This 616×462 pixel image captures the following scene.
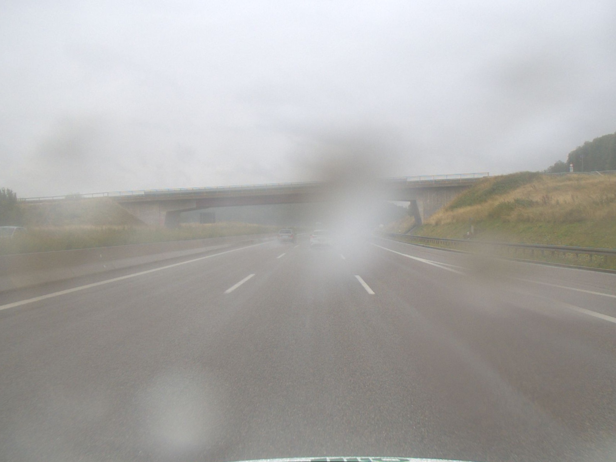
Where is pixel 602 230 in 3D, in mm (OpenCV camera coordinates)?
(16693, -49, 34676)

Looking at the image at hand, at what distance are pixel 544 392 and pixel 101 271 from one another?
1688 cm

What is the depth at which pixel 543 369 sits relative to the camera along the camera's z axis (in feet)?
22.6

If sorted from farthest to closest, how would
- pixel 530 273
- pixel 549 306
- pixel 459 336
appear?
pixel 530 273 > pixel 549 306 > pixel 459 336

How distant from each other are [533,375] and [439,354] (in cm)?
150

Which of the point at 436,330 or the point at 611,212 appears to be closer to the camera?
the point at 436,330

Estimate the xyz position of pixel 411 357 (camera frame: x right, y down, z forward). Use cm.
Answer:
(125, 145, 747)

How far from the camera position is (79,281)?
1758 centimetres

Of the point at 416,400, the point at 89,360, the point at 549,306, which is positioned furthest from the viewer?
the point at 549,306

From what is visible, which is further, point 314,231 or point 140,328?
point 314,231

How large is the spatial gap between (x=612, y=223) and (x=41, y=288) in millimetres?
30630

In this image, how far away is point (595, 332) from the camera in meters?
9.52

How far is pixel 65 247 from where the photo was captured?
63.4ft

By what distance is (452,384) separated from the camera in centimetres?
621

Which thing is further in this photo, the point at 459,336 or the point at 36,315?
the point at 36,315

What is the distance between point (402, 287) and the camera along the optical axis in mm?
16600

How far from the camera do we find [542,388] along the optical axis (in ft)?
19.7

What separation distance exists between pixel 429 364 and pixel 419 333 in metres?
2.07

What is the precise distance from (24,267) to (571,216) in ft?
116

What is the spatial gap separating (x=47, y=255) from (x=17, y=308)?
5.04 m

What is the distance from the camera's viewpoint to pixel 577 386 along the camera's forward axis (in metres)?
6.13

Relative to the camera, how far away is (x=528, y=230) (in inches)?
1778

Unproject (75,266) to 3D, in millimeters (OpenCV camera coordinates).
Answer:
(-6779, 1002, 18380)
